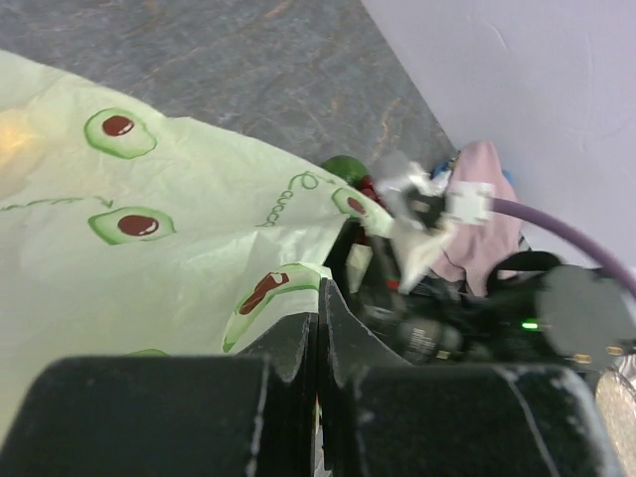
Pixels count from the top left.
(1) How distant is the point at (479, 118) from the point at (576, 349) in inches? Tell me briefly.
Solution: 27.5 inches
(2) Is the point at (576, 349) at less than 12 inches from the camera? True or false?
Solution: true
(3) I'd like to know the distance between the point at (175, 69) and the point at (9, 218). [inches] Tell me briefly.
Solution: Close to 11.5 inches.
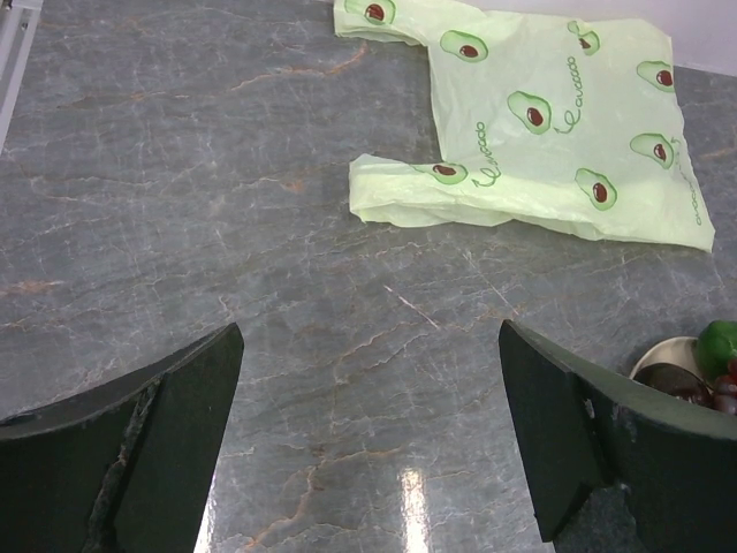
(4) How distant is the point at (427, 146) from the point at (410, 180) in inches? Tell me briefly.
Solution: 4.9 inches
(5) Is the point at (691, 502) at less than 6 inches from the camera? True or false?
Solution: true
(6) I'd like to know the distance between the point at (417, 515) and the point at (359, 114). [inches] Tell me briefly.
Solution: Close to 16.0 inches.
